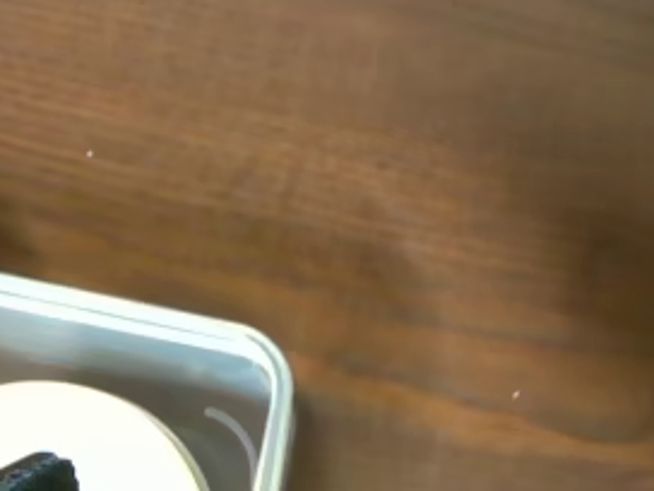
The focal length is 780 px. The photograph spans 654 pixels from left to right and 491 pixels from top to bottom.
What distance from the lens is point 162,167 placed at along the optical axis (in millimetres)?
365

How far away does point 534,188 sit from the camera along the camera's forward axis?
1.126 ft

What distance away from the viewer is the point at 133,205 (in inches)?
14.20

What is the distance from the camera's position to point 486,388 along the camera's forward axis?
0.319m

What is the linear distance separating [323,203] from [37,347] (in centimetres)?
13.2

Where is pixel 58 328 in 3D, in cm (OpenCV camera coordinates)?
(-8.1, 2.6, 25.6)

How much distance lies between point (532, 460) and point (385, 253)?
0.107 metres

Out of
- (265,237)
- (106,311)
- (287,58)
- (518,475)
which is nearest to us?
(106,311)

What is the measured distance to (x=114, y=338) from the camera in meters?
0.256

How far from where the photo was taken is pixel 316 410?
1.064ft

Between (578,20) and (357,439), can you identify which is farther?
(578,20)

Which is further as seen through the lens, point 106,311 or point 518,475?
point 518,475

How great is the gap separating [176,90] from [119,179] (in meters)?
0.050

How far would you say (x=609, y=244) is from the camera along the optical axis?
0.332 metres

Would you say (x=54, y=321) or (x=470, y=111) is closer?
(x=54, y=321)

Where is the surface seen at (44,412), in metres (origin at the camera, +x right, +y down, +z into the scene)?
(-0.088, 0.053, 0.262)

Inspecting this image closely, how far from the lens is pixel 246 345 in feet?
0.795

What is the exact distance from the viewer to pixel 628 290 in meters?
0.324

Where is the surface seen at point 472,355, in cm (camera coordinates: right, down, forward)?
(6.2, 4.6, 32.4)

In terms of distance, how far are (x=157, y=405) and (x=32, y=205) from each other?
0.356 ft

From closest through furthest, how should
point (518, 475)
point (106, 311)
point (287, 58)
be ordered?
point (106, 311), point (518, 475), point (287, 58)

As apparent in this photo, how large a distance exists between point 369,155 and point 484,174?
0.053 metres

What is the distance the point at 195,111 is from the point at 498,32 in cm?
14.8
